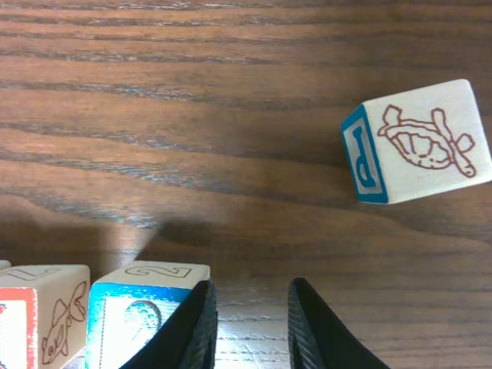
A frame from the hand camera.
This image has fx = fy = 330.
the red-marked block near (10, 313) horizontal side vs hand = left
